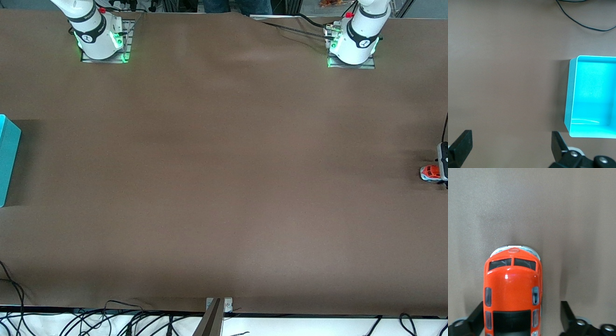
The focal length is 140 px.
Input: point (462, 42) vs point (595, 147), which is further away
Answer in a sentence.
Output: That would be point (595, 147).
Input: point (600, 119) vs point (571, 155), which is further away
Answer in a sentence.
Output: That would be point (600, 119).
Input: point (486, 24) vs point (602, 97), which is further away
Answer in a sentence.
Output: That would be point (602, 97).
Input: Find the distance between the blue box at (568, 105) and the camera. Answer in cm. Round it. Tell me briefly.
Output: Roughly 59 cm.
